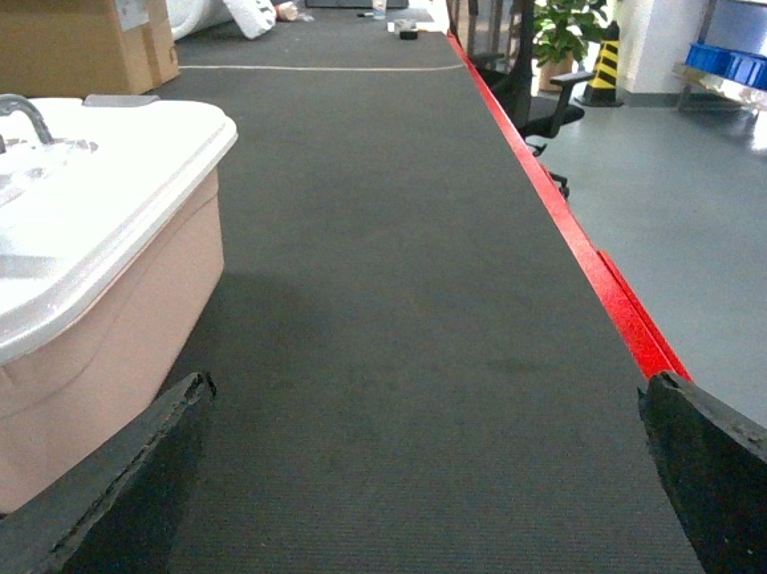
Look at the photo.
Operator: Work out how far left or right the grey handle is from the claw. Use millimeters. Reply in plain English.
Robot: To be in line with the grey handle, the fingertips should slide 253 millimeters left.
Operator: How far in front of the tool tip does the grey handle sit along the gripper's axis, ignoring sideways offset? Use millimeters. Reply in plain English.
Robot: Measured along the approach axis, the fingertips are short of the grey handle by 268 millimeters.
